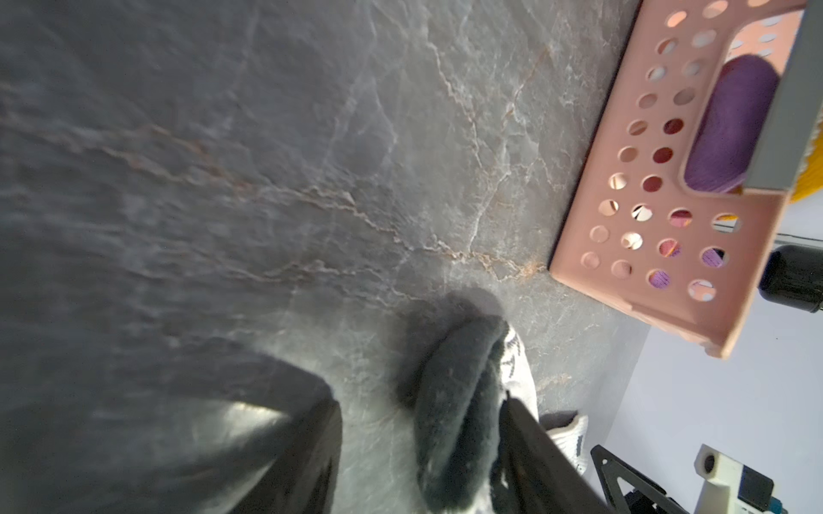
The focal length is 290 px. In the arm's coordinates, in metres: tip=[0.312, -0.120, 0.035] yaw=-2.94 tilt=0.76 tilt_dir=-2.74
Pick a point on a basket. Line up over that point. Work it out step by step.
Basket: at (635, 215)
Going straight down, the gripper lands at: (379, 383)
Offset right in the picture: about 0.138 m
Offset up in the picture: about 0.045 m
Picture right, in the arm's axes = (cos(yaw), sin(yaw)) = (cos(-2.94), sin(-2.94)) = (-0.980, -0.200)
Picture up, in the arm's axes = (-sin(yaw), cos(yaw)) = (0.200, -0.980)
Move = offset right * picture right + offset up * picture up = 0.138 * (-0.980, -0.200) + 0.045 * (0.200, -0.980) = (-0.126, -0.072) m
Target = tip + move = (0.312, -0.120) + (-0.126, -0.072) = (0.186, -0.192) m
Distance to move = sqrt((-0.126)^2 + (-0.072)^2) = 0.145 m
Lined up before moving (within 0.02 m)? 0.145 >= 0.02, so no
